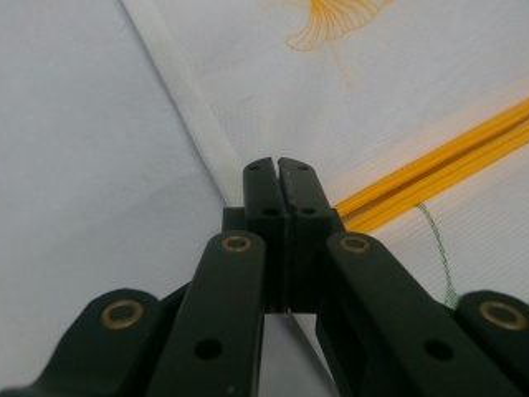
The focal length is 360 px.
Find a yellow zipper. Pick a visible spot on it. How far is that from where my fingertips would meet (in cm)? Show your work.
Where the fingertips would meet: at (283, 205), depth ≈ 11.2 cm
Yellow zipper: at (518, 126), depth ≈ 12.9 cm
Ahead = object depth - fingertip depth = 12.9 - 11.2 = 1.7 cm
Right of the fingertips ≈ 8.7 cm
Down from the fingertips ≈ -2.8 cm
Distance = √(ahead² + right² + down²) = √(1.7² + 8.7² + (-2.8)²) = 9.3 cm
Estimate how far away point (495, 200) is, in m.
0.121
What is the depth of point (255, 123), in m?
0.127
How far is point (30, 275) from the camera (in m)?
0.114
